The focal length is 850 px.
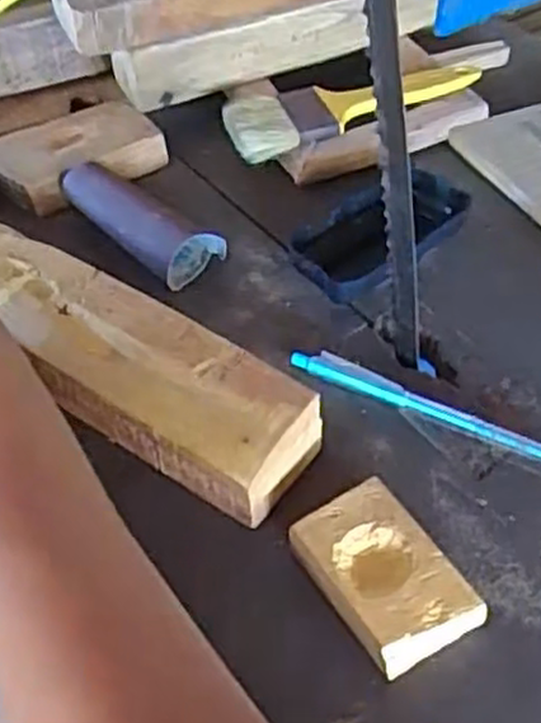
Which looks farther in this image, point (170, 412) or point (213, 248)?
point (213, 248)

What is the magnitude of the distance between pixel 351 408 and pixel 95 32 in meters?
0.272

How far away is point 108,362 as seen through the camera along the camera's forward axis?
0.386 m

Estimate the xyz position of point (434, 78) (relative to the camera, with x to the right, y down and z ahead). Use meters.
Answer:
(0.110, -0.189, 0.547)

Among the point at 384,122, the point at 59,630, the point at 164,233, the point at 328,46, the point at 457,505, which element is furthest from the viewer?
the point at 328,46

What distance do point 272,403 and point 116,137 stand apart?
0.250m

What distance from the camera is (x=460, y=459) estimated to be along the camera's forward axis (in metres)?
0.388

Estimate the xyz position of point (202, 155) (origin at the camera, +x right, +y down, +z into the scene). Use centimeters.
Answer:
(-4.4, -13.4, 54.5)

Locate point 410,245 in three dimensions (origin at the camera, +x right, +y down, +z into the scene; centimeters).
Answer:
(6.3, -5.2, 37.4)

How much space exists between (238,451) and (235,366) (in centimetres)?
4.1

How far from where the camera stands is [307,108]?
53.8 cm

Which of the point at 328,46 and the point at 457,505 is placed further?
the point at 328,46

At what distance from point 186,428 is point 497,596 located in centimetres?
14.2

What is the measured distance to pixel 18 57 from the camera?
55.8cm

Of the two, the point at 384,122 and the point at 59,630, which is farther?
the point at 384,122

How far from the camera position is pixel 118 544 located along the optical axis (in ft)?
0.838

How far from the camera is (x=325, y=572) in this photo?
33.7 cm

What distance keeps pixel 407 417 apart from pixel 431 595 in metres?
0.099

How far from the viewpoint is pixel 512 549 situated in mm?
357

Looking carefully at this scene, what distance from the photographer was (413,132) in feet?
1.749

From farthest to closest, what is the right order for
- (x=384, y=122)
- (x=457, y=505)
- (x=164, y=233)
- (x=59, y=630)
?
(x=164, y=233) → (x=457, y=505) → (x=384, y=122) → (x=59, y=630)

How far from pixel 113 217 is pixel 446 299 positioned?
7.56 inches

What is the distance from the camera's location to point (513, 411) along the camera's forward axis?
407 mm
